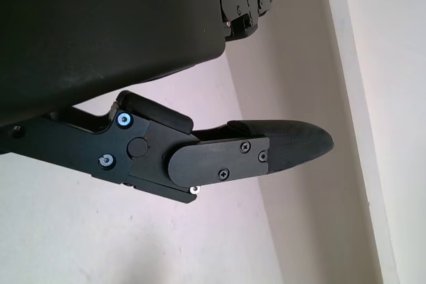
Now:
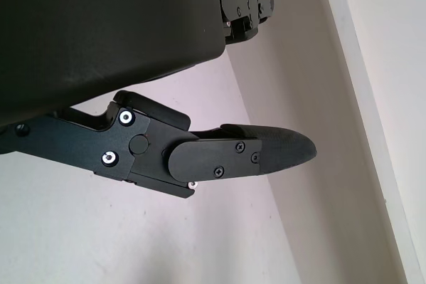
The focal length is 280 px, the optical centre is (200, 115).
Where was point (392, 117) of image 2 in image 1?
[383, 124]
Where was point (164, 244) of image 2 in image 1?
[149, 247]
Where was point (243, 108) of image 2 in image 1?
[237, 106]
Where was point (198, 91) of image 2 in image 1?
[191, 89]
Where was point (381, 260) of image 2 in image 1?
[360, 257]
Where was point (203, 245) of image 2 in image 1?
[188, 245]
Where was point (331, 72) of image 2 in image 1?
[326, 75]
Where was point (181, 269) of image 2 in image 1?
[165, 270]
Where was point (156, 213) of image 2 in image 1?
[143, 217]
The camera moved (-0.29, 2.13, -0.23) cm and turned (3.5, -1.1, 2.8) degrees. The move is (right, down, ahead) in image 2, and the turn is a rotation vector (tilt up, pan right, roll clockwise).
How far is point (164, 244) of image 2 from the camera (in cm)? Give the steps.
In image 1: (149, 247)
Lens distortion: small
Corrected for the turn = (149, 247) rotated by (-3.5, 1.1, -2.8) degrees = (160, 270)
Disparity in y = 270 - 244 = 26 px
Pixels from centre = 270 - 115 = 155 px
Depth = (focal length × move down - pixels from centre × move ahead) / disparity = (280 × 2.13 - 155 × (-0.23)) / 26 = (596.4 - (-35.65)) / 26 = 632.05 / 26 = 24.3 cm
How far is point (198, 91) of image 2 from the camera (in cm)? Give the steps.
In image 1: (191, 89)
Lens distortion: small
Corrected for the turn = (191, 89) rotated by (-3.5, 1.1, -2.8) degrees = (196, 107)
Disparity in y = 107 - 91 = 16 px
Pixels from centre = 107 - 115 = -8 px
Depth = (focal length × move down - pixels from centre × move ahead) / disparity = (280 × 2.13 - (-8) × (-0.23)) / 16 = (596.4 - 1.84) / 16 = 594.56 / 16 = 37.2 cm
